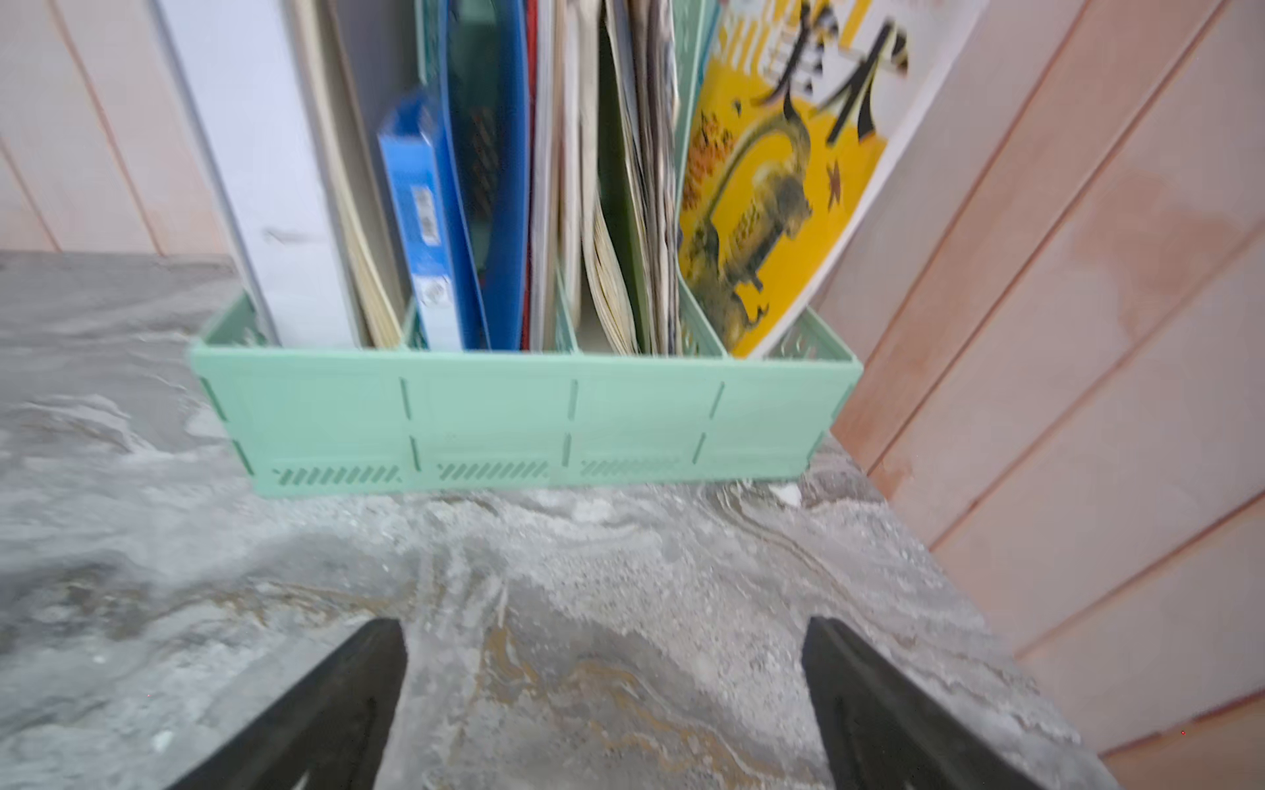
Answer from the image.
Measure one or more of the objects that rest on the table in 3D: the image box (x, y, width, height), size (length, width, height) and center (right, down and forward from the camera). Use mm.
- mint green plastic organizer: [191, 286, 671, 210], [323, 59, 89], [-39, 3, 258] mm

